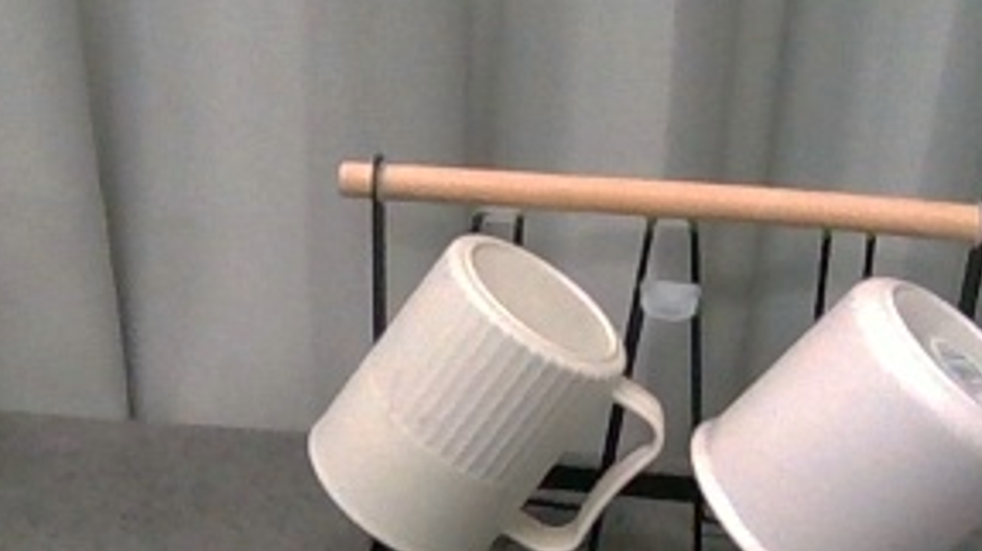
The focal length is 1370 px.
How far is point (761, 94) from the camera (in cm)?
61.4
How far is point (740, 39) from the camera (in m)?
0.59
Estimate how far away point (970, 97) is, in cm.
57.1
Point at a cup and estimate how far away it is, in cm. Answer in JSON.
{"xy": [494, 371], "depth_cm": 45.5}
